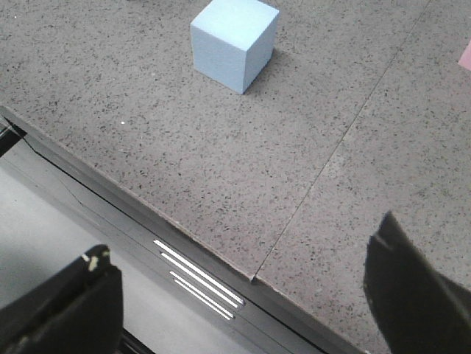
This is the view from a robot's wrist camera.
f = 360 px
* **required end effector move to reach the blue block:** 0.1 inches left, 2.4 inches up, 9.1 inches forward
